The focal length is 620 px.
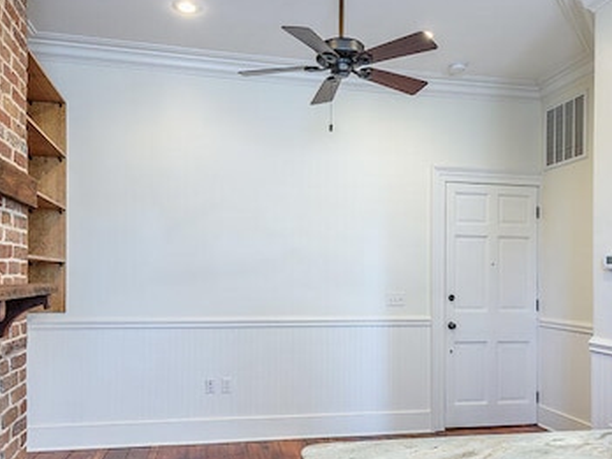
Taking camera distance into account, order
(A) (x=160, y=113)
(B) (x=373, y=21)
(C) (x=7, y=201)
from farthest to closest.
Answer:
(A) (x=160, y=113), (B) (x=373, y=21), (C) (x=7, y=201)

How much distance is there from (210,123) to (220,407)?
6.78 ft

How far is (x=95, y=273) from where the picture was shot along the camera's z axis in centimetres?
453

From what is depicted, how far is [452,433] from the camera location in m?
4.67

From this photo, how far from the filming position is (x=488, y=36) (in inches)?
160

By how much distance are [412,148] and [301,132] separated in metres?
0.88

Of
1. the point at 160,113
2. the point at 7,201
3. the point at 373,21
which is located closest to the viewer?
the point at 7,201

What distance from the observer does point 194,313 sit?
4.59m

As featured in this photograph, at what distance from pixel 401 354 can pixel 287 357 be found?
2.92 feet

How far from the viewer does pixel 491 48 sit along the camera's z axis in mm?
4249

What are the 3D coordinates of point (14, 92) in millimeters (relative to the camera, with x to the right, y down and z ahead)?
(-1304, -618, 3014)

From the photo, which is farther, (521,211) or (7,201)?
(521,211)

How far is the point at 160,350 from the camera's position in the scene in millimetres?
4538

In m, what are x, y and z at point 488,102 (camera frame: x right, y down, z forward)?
(1.49, -1.03, 4.94)

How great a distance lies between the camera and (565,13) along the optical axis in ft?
11.9

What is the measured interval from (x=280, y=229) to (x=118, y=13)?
1765 millimetres

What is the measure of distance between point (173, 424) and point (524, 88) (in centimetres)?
376

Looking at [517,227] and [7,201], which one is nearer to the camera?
[7,201]

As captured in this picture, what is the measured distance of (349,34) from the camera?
413cm

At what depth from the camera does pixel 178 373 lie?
4.54m

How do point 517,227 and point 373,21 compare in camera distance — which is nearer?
point 373,21

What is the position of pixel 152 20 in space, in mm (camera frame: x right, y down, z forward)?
(-952, -1316, 4108)

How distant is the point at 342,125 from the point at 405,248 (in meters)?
1.07
